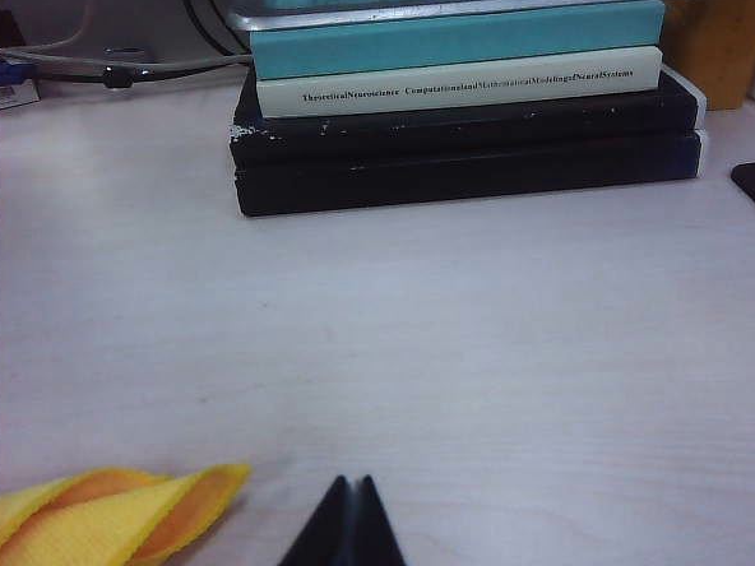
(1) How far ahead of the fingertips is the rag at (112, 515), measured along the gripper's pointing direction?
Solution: About 5.5 centimetres.
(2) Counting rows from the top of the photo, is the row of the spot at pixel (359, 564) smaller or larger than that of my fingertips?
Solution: Larger.
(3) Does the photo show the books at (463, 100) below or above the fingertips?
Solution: Above.
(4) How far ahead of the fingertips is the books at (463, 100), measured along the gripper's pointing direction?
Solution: About 30.0 centimetres.
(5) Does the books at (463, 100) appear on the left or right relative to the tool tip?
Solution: Right.
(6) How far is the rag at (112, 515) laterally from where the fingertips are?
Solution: 8.9 centimetres to the left.
